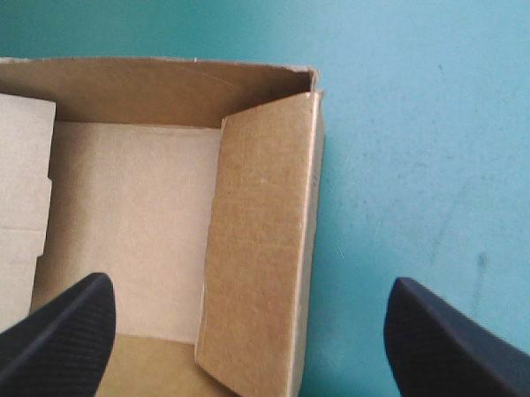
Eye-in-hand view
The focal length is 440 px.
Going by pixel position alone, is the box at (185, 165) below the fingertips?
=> no
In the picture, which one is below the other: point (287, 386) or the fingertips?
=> point (287, 386)
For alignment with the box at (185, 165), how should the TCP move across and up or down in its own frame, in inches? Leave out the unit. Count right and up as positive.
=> -2.0, -1.3
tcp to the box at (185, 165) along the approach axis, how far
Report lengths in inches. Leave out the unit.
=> 9.4
